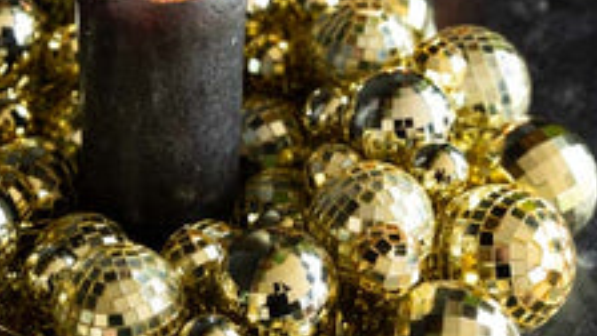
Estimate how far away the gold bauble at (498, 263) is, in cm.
72.8
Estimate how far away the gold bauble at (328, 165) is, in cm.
78.4
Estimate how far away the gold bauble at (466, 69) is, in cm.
83.7
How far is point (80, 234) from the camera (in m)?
0.721
